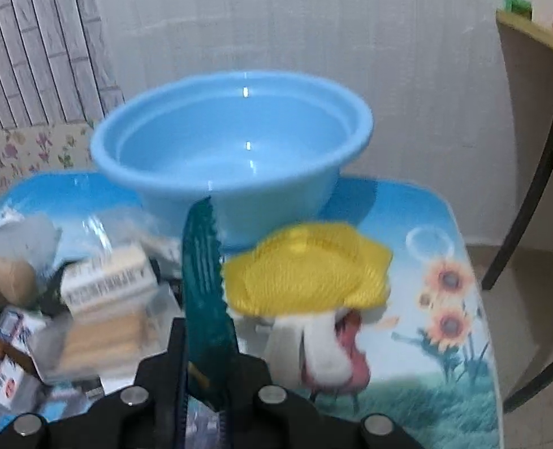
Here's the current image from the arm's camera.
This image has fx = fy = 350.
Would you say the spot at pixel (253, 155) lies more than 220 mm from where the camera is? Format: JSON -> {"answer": true}
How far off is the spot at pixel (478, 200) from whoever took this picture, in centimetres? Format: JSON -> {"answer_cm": 85.2}
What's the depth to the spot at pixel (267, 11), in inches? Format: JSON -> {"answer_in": 24.5}
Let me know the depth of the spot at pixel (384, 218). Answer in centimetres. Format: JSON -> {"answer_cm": 33.0}
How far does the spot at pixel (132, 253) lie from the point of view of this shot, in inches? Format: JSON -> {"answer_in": 8.6}
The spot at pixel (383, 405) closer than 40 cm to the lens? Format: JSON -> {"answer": true}
